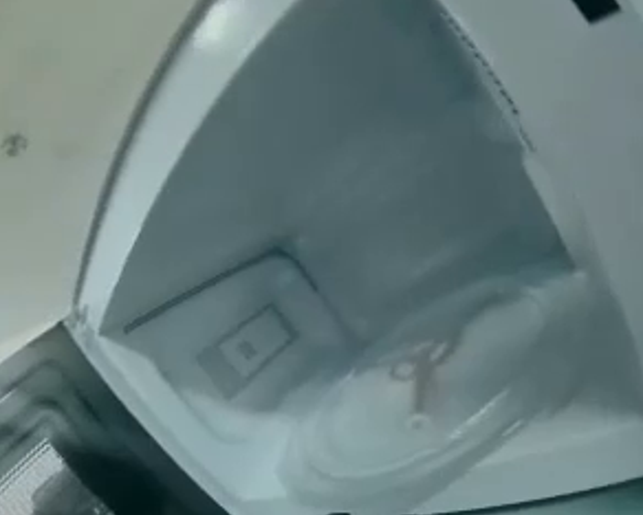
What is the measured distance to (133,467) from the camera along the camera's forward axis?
20.0 cm

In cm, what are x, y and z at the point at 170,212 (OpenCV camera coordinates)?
(-7.5, -2.4, 16.9)

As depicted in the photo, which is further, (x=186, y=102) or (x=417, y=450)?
(x=417, y=450)

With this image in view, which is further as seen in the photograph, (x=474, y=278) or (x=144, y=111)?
(x=474, y=278)

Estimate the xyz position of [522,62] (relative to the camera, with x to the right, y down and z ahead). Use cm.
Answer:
(4.6, -5.1, 7.2)

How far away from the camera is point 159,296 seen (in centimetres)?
25.9

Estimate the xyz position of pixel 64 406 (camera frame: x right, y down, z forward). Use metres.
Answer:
(-0.188, 0.092, 0.199)

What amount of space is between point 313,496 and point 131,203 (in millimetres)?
196

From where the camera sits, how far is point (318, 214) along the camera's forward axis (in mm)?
400

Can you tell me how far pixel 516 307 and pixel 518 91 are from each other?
18.4cm

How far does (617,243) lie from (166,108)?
0.507 ft

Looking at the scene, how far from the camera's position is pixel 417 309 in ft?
1.239

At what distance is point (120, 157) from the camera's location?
149mm

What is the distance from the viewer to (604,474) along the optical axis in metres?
0.080

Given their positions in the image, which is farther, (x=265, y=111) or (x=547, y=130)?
(x=265, y=111)

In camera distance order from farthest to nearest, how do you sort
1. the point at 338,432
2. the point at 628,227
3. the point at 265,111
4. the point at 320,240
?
the point at 320,240, the point at 338,432, the point at 265,111, the point at 628,227

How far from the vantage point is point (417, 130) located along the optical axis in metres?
0.322

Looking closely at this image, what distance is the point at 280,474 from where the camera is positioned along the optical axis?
22.5cm

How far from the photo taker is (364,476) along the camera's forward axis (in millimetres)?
161

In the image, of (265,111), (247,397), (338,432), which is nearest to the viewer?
(265,111)

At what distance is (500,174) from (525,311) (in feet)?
0.511

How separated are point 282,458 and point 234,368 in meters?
0.108

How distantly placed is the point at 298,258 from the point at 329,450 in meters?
0.260
